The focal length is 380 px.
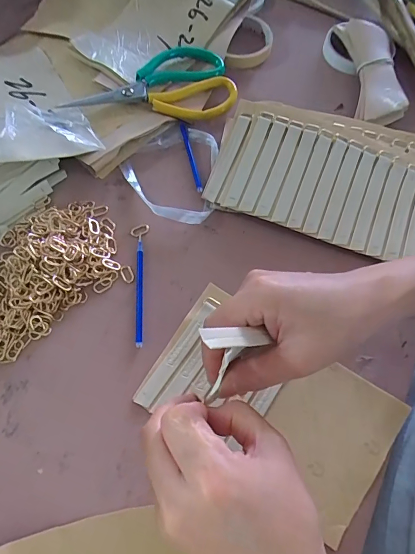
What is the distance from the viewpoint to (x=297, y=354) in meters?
0.227

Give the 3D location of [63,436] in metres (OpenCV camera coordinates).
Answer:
(-0.111, 0.122, 0.289)

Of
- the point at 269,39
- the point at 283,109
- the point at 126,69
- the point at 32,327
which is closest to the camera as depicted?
the point at 32,327

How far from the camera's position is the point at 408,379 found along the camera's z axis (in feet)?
1.063

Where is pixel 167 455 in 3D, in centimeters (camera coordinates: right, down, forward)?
(-2.0, 8.9, 19.0)

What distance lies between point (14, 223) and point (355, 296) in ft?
1.010

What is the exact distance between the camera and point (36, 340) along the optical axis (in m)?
0.316

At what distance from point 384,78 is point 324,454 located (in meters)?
0.392

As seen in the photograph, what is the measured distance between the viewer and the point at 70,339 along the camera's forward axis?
1.043 ft

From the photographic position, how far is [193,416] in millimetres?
195

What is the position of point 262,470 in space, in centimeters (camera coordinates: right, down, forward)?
(2.8, 9.8, 19.3)

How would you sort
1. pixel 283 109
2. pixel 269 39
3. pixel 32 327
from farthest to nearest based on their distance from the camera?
pixel 269 39
pixel 283 109
pixel 32 327

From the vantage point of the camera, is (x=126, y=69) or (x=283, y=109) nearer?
(x=283, y=109)

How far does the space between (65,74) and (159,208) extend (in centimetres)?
20.6

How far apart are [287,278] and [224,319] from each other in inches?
1.92

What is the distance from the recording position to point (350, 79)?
0.464m

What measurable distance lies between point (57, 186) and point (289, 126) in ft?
0.792

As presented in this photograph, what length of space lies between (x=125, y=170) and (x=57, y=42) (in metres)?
0.194

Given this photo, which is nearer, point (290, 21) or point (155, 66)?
point (155, 66)

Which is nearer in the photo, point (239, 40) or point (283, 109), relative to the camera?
point (283, 109)

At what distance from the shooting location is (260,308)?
22.6 centimetres

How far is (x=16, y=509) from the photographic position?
26.5 centimetres

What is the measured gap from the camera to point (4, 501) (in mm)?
267
